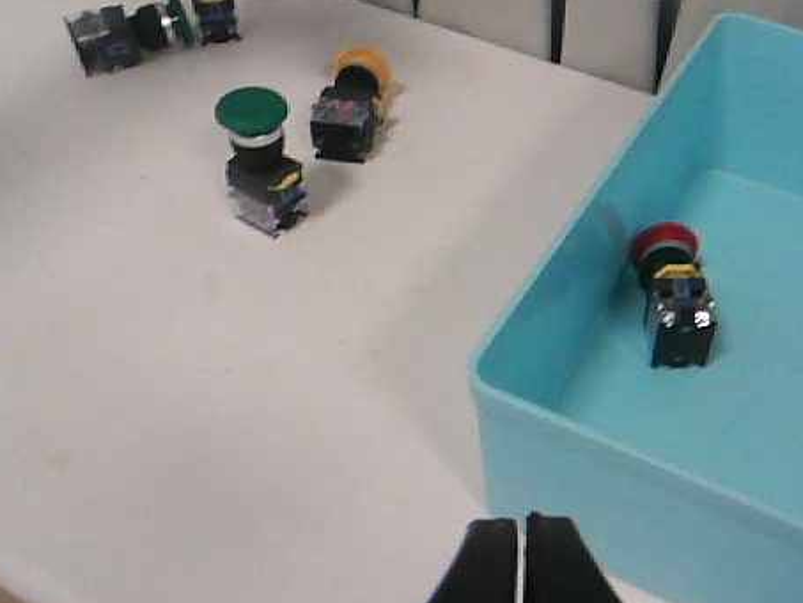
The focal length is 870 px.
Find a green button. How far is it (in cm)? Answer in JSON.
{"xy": [252, 112], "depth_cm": 47.7}
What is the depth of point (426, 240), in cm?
53.4
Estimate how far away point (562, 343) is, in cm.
43.7
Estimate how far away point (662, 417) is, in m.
0.455
